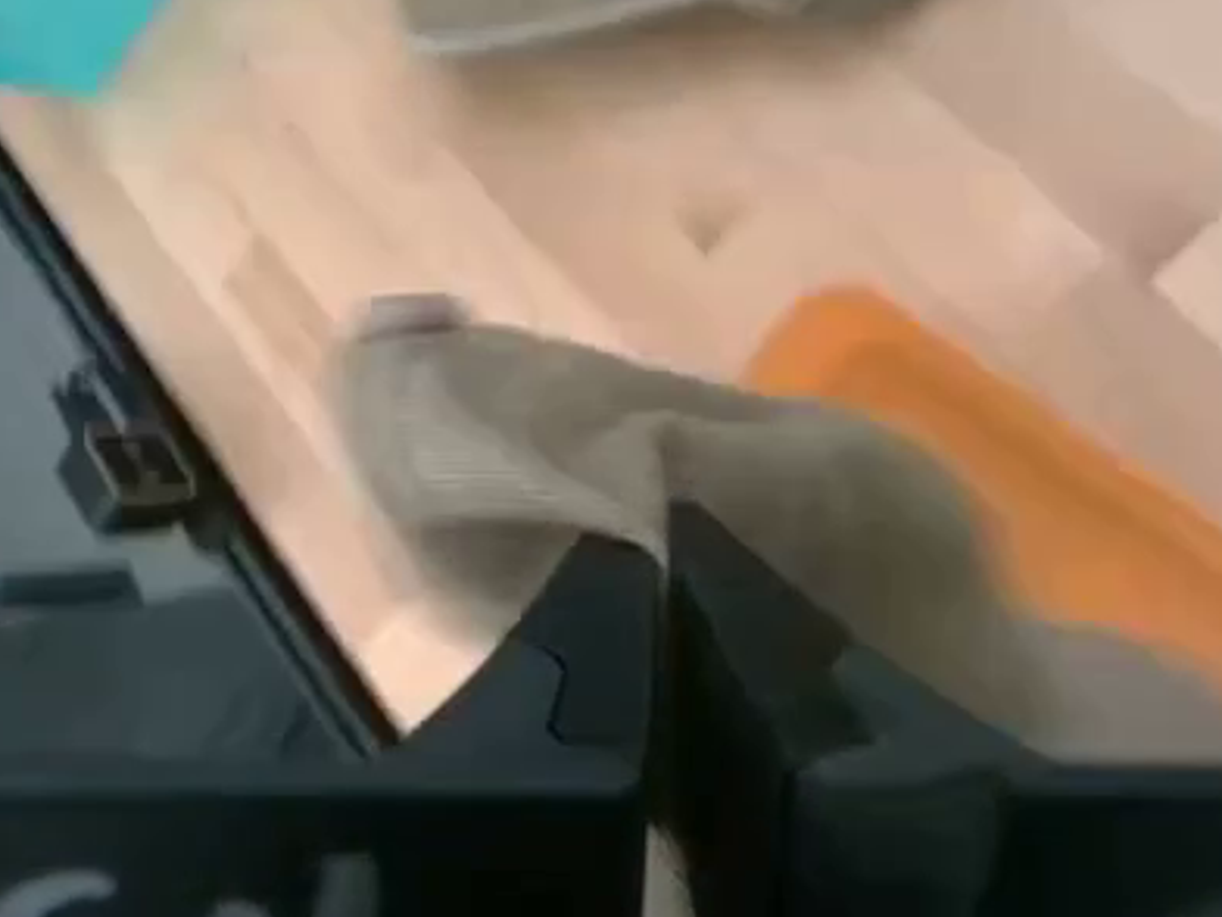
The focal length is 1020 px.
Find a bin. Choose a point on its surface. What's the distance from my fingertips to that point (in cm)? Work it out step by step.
Where the fingertips would meet: pixel (671, 554), depth ≈ 10.9 cm
Bin: pixel (1105, 556), depth ≈ 33.4 cm
Ahead = object depth − fingertip depth = 33.4 − 10.9 = 22.5 cm
Right of the fingertips ≈ 16.5 cm
Down from the fingertips ≈ 3.9 cm
Straight-line distance = √(ahead² + right² + down²) = √(22.5² + 16.5² + 3.9²) = 28.2 cm
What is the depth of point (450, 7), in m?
0.44
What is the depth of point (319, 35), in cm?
47.8
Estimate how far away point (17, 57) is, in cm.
50.0
